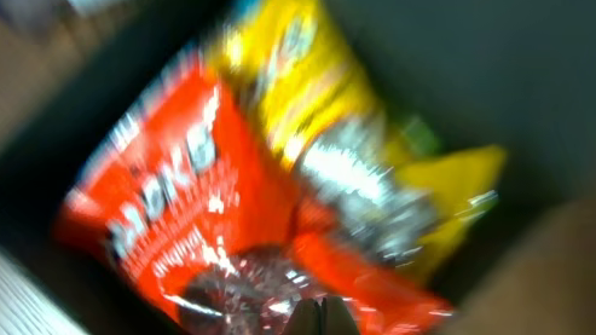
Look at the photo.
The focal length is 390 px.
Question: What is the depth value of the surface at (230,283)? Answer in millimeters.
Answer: It's 175 millimeters away.

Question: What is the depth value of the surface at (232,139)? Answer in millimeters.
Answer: It's 177 millimeters away.

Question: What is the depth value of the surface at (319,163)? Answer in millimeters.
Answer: It's 189 millimeters away.

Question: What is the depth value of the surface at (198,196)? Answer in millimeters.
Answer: It's 175 millimeters away.

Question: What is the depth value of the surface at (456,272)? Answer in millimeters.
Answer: It's 196 millimeters away.

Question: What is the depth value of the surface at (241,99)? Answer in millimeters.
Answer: It's 194 millimeters away.

